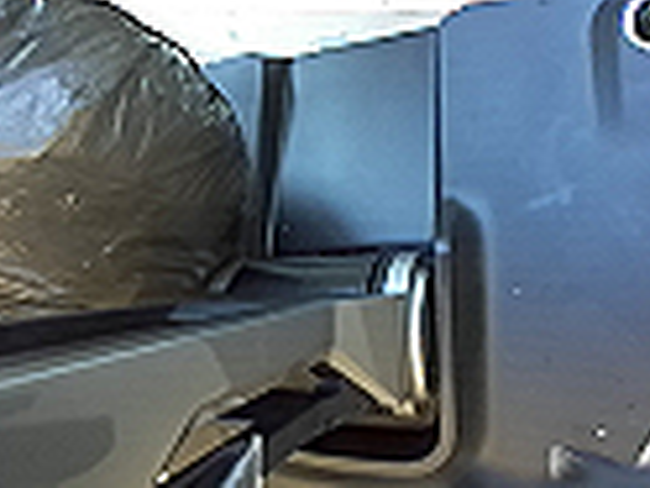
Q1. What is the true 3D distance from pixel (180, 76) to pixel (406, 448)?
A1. It comes to 12.6in.

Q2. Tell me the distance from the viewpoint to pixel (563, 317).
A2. I'd estimate 14.4in.

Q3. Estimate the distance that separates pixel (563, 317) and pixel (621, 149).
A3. My estimate is 5.6in.

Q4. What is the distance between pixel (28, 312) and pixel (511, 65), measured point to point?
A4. My estimate is 16.3in.

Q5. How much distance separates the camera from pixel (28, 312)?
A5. 10.8in from the camera.

